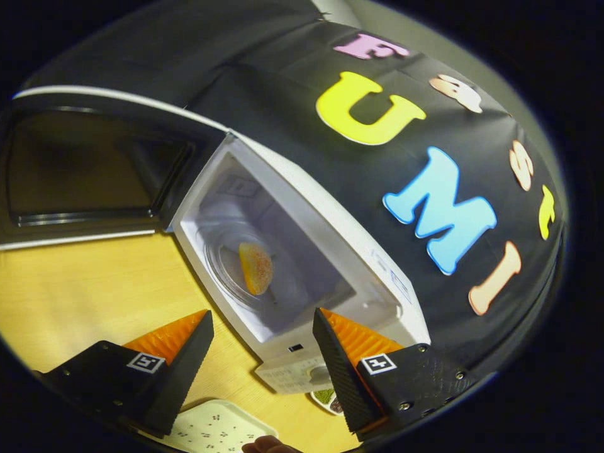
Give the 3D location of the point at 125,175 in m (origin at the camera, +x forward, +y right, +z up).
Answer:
(0.175, -0.220, 0.078)

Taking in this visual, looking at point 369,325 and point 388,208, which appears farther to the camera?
point 388,208

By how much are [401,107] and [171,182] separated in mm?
684

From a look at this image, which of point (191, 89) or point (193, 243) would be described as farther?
point (191, 89)

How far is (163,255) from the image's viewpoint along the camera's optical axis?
0.270 m

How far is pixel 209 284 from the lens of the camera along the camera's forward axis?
0.892 feet

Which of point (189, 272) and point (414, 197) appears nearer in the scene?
point (189, 272)

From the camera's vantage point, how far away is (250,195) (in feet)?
1.397

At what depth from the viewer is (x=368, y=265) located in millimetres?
180

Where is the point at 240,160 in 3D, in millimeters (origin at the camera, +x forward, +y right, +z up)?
(244, -78, 100)

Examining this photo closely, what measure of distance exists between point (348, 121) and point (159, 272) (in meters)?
0.655

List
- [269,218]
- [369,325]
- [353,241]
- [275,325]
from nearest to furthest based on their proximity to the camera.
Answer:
[369,325] → [353,241] → [275,325] → [269,218]

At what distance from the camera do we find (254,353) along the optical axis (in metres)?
0.251

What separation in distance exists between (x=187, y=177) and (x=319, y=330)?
28.8cm

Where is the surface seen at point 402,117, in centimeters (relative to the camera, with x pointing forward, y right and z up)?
(49.3, 33.9, 38.4)

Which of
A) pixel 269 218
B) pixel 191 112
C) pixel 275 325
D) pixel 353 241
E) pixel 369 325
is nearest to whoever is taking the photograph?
pixel 369 325

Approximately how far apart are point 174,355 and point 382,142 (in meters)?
0.660

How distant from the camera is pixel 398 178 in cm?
52.5

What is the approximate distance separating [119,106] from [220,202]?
277 millimetres

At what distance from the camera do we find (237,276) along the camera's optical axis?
304mm

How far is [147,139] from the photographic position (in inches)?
6.27

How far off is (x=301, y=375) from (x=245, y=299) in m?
0.159

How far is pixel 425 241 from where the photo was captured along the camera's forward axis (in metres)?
0.510
